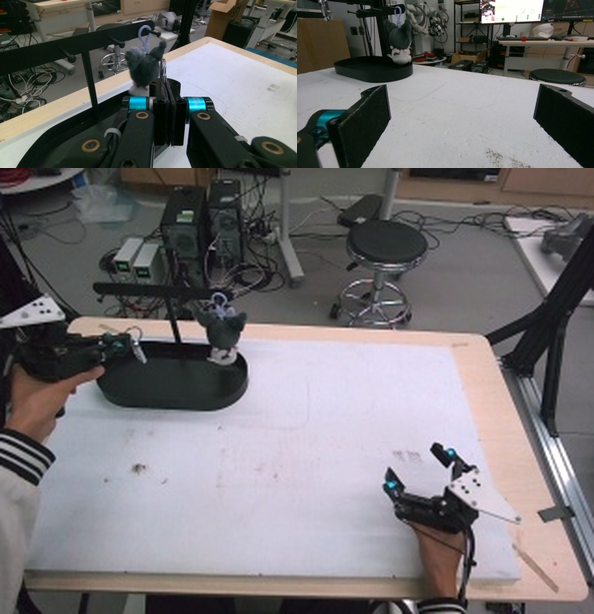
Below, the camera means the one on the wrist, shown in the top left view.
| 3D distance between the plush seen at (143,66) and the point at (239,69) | 40.9 centimetres |
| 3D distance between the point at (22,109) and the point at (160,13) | 218.8 centimetres |
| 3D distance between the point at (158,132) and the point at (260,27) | 219.7 centimetres |
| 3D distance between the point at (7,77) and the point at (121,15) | 211.3 centimetres |
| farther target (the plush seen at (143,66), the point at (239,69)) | the point at (239,69) |
